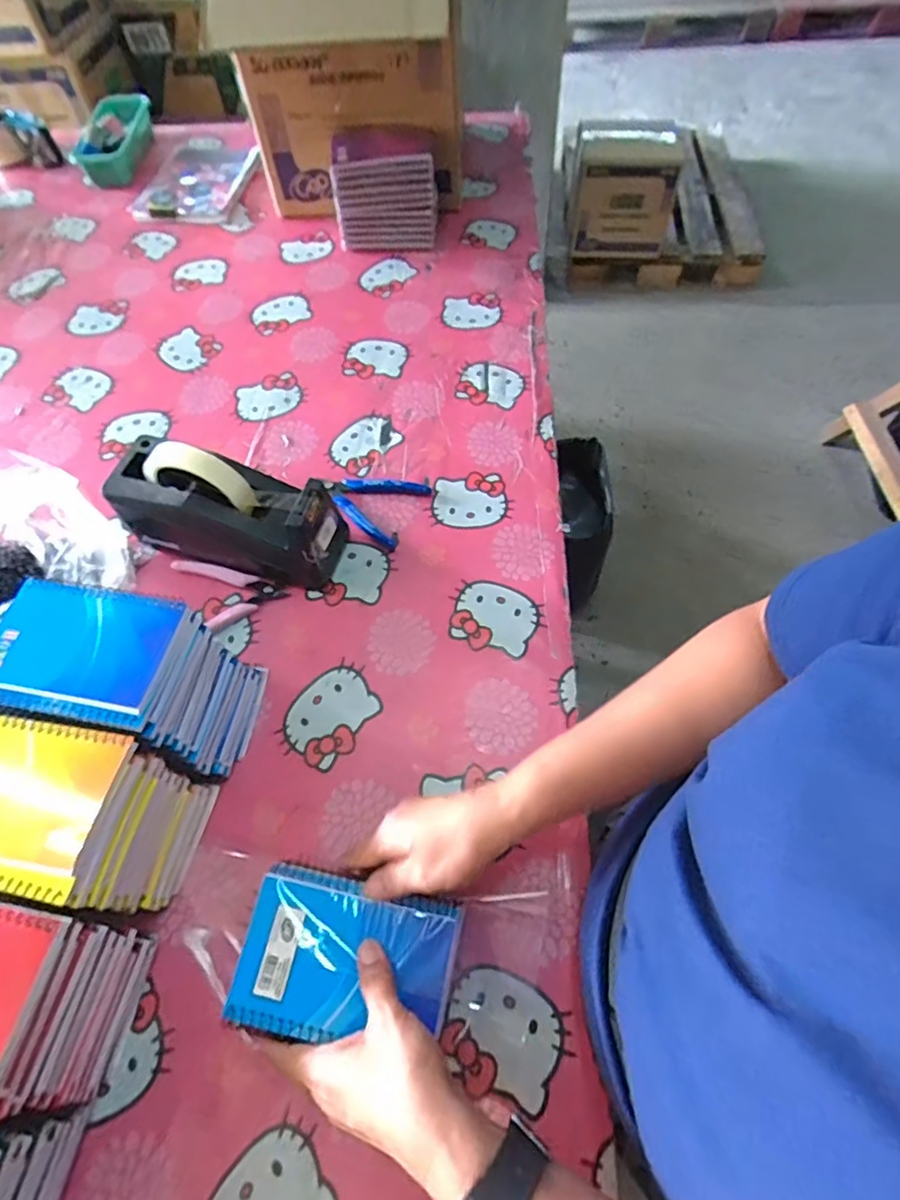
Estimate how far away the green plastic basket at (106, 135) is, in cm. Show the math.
Edge pixels: (140, 93), (93, 185)
Actual size across the line of sight ≈ 17.6 cm
Size in pixels = √((140 − 93)² + (185 − 93)²) = 103 px
Focal length ≈ 590 px
Depth = focal length × actual size / size in pixels = 590 × 17.6 / 103 = 100.8 cm
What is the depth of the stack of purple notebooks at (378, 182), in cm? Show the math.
Edge pixels: (384, 128), (384, 251)
Actual size across the line of sight ≈ 17.1 cm
Size in pixels = 251 − 128 = 123 px
Depth = focal length × actual size / size in pixels = 590 × 17.1 / 123 = 82.0 cm
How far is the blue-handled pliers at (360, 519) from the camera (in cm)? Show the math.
Edge pixels: (324, 489), (433, 489)
Actual size across the line of sight ≈ 11.6 cm
Size in pixels = 433 − 324 = 109 px
Depth = focal length × actual size / size in pixels = 590 × 11.6 / 109 = 62.8 cm
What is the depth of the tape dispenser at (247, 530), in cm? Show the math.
Edge pixels: (105, 481), (345, 549)
Actual size across the line of sight ≈ 23.5 cm
Size in pixels = √((345 − 105)² + (549 − 481)²) = 249 px
Depth = focal length × actual size / size in pixels = 590 × 23.5 / 249 = 55.7 cm
